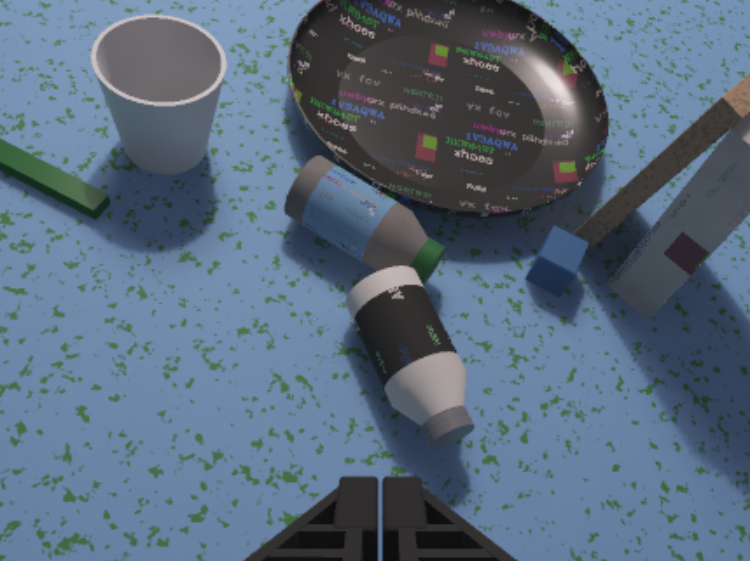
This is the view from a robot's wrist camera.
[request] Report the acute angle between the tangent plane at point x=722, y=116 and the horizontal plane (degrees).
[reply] 90°
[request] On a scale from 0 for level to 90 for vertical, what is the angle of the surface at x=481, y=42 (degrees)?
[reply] 15°
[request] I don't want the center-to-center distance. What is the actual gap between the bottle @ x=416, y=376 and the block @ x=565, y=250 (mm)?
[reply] 95 millimeters
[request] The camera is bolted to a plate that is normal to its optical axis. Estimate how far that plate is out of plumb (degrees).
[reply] 54°
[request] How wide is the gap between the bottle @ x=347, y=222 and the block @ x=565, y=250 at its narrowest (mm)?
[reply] 68 millimeters
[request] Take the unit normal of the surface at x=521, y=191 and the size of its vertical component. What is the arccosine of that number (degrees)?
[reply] 18°
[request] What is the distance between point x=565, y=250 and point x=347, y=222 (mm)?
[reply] 161 millimeters
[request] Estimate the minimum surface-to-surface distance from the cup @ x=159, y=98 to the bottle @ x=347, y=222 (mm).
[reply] 73 millimeters
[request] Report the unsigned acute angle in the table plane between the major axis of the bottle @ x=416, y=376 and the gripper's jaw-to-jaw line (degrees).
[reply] 67°
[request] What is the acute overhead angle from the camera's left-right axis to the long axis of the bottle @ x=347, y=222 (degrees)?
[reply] 32°
